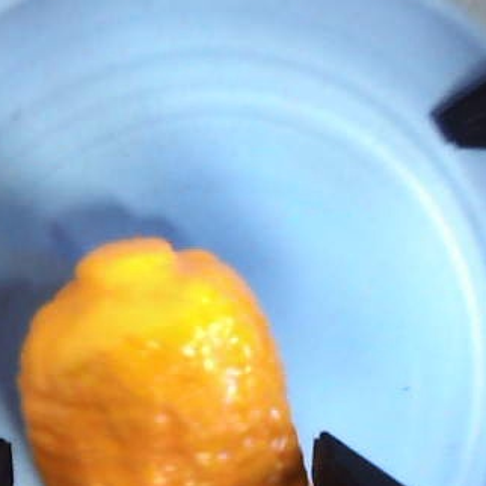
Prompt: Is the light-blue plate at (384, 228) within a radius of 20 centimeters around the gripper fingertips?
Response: yes

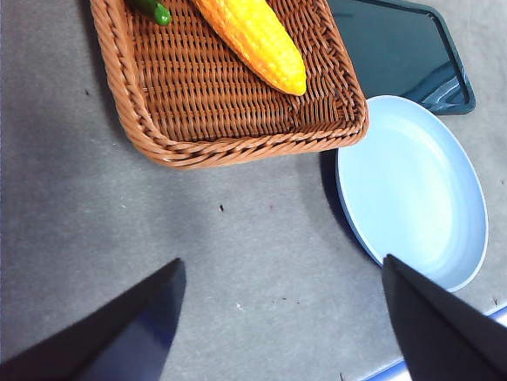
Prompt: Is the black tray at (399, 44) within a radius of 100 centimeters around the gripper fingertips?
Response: yes

